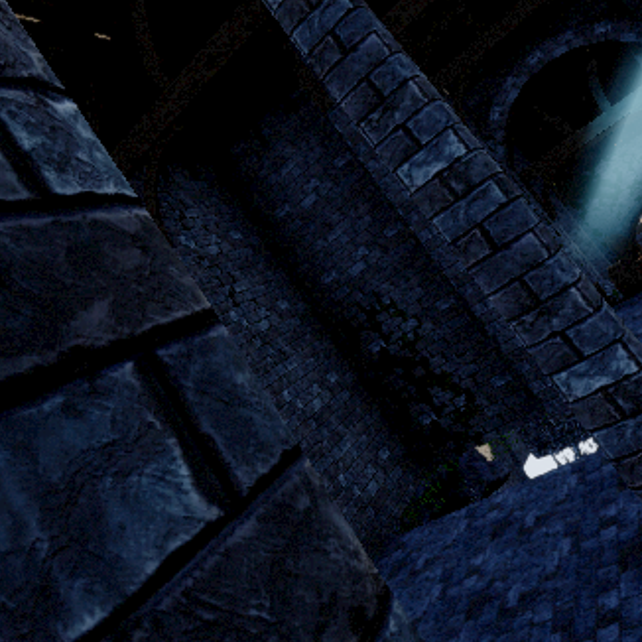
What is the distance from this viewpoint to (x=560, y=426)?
10.2 metres

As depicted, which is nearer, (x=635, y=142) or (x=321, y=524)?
(x=321, y=524)

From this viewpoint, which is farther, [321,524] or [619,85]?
[619,85]

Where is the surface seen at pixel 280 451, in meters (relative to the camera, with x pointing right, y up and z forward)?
(-0.06, -0.16, 0.80)

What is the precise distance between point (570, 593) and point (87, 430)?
6.21 metres

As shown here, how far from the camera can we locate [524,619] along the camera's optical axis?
234 inches

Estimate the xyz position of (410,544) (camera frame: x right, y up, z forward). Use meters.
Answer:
(1.13, -3.05, 9.17)

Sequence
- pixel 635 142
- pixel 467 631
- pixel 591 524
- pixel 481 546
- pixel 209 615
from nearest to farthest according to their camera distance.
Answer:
pixel 209 615
pixel 467 631
pixel 591 524
pixel 481 546
pixel 635 142

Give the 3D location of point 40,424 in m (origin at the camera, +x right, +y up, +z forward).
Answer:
(-0.25, -0.09, 0.54)

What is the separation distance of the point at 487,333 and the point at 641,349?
704 cm

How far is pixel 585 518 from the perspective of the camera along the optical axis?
7.02 meters

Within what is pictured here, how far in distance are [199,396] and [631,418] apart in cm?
393

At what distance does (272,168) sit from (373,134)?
7956mm

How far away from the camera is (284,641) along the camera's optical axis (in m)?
0.64

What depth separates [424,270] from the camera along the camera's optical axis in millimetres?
11339

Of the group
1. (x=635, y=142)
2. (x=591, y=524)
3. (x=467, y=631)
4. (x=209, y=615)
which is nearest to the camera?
(x=209, y=615)

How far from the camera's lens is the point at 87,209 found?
29.4 inches

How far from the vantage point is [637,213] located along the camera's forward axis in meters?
26.1

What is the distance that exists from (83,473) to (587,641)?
18.3 feet

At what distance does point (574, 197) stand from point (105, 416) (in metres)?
28.7

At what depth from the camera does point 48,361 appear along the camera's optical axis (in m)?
0.58

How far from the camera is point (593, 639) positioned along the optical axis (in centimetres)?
520

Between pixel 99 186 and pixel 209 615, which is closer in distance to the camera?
pixel 209 615
